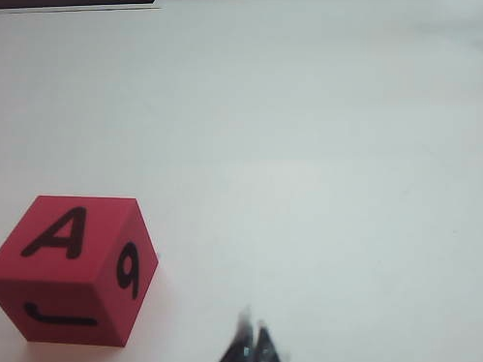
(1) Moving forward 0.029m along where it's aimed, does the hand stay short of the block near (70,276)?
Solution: Yes
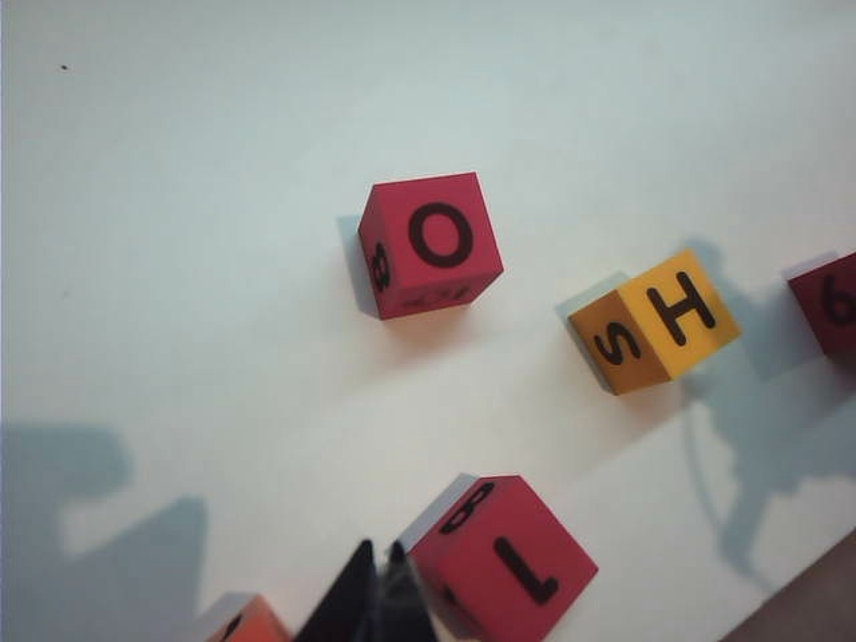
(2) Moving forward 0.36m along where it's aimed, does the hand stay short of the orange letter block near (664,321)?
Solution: No
